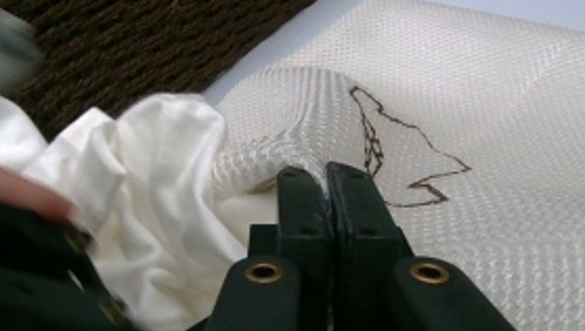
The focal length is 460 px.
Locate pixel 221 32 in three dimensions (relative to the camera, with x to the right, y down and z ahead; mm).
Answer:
(-52, -96, 331)

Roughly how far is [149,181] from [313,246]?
3.59 inches

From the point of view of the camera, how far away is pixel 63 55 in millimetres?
252

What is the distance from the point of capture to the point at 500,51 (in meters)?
0.275

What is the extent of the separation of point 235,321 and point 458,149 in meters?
0.199

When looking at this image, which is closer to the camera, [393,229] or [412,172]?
[393,229]

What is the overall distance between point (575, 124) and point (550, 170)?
3.4 centimetres

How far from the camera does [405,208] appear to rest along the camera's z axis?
20.3 centimetres

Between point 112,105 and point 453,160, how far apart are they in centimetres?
20.4

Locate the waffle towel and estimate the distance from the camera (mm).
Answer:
(571,143), 223 mm

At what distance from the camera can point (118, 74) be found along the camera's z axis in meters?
0.281

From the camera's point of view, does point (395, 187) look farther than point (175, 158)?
Yes

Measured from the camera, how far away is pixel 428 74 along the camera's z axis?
0.278 metres

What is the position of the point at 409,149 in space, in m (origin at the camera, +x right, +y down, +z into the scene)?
(0.061, -0.008, 0.239)

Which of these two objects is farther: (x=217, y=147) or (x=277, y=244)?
(x=217, y=147)

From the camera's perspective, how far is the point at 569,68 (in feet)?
0.836

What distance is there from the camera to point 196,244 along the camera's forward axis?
5.26 inches

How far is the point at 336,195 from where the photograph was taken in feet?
0.311
